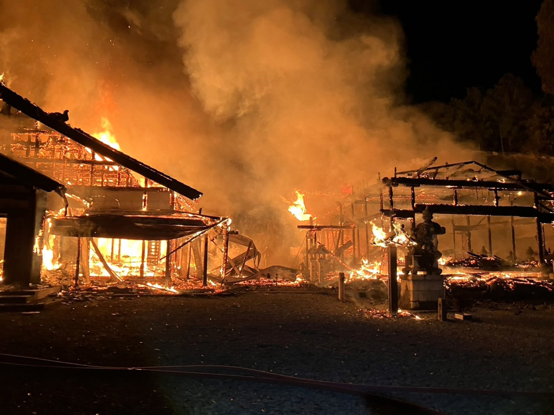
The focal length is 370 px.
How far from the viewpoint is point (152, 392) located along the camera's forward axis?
4227 mm

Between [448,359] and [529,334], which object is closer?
[448,359]

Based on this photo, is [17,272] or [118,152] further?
[118,152]

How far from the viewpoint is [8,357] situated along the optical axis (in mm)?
4961

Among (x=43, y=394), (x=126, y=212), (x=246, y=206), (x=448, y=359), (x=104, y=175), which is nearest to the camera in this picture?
(x=43, y=394)

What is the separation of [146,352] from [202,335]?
5.11 feet

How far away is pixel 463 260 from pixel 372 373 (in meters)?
13.7

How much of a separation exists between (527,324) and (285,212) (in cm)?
2864

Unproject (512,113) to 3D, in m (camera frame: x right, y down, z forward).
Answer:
(20.37, -8.19, 32.09)

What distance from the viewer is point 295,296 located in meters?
13.6

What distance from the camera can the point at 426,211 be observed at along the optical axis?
465 inches

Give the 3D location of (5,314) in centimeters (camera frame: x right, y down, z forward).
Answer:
(-619, 244, 846)

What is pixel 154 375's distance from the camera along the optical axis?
4.77m

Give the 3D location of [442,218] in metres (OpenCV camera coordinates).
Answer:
(10.82, 0.75, 24.28)

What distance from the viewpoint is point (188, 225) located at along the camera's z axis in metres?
13.7

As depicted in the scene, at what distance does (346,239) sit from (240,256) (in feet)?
31.8

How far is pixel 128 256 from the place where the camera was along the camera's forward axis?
2008 cm

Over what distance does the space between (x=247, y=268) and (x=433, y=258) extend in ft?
36.9

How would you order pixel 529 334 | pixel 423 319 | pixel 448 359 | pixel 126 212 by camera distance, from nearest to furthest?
pixel 448 359
pixel 529 334
pixel 423 319
pixel 126 212

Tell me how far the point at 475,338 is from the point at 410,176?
1141 centimetres

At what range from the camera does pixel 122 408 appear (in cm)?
378

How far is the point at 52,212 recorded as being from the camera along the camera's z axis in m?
13.2

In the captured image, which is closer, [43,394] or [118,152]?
[43,394]
